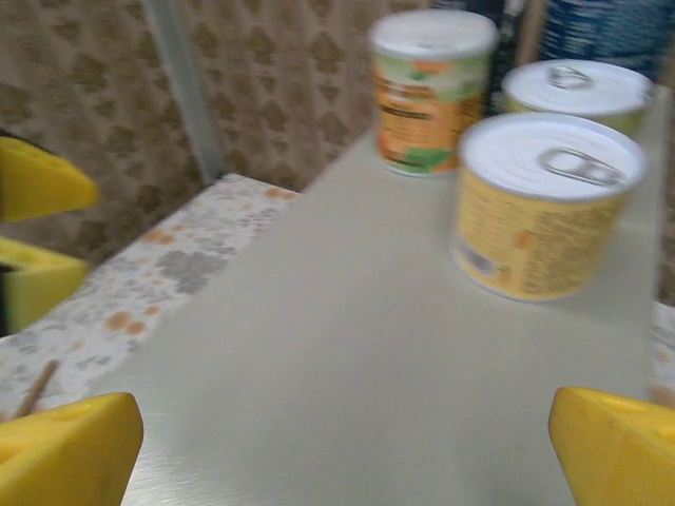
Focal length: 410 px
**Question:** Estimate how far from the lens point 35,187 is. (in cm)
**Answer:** approximately 27.1 cm

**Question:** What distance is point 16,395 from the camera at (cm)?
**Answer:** approximately 58.8 cm

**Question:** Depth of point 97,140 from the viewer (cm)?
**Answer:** approximately 78.1 cm

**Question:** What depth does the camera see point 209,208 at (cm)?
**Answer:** approximately 89.5 cm

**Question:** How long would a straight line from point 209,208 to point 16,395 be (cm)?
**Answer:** approximately 46.9 cm

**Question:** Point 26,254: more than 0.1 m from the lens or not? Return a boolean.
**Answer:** true

